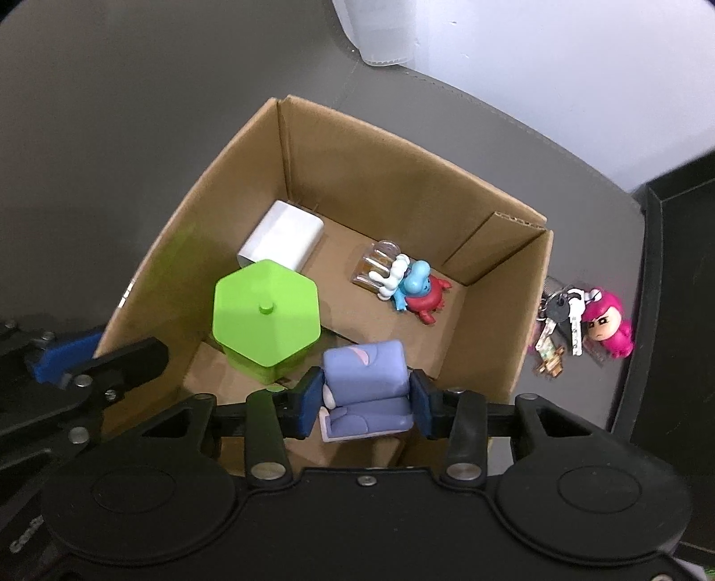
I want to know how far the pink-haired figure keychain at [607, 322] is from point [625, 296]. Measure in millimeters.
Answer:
I'd say 73 mm.
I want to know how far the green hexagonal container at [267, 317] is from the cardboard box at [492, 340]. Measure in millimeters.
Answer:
I'd say 114 mm.
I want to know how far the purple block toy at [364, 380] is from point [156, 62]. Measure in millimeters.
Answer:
I'd say 211 mm.
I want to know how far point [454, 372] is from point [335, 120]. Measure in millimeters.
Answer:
I'd say 153 mm.
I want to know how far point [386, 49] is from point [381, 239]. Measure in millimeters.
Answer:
I'd say 194 mm.
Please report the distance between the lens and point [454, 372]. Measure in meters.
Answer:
Looks like 0.189 m.
